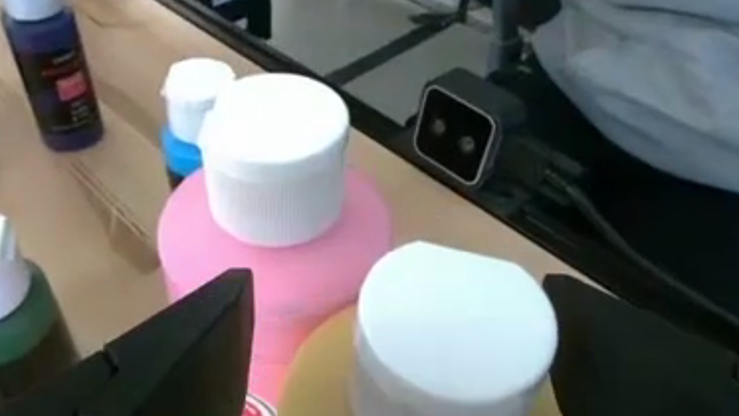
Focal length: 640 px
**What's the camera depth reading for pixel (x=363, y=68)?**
In camera coordinates, pixel (x=363, y=68) has a depth of 1.810 m.

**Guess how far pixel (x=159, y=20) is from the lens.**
The distance from the camera to pixel (x=159, y=20) is 0.449 m.

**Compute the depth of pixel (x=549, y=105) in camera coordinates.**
Pixel (x=549, y=105) sits 0.701 m from the camera.

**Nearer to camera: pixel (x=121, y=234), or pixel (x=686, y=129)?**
For pixel (x=121, y=234) versus pixel (x=686, y=129), closer to the camera is pixel (x=121, y=234).

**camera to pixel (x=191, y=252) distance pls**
The camera is separated from pixel (x=191, y=252) by 0.124 m.

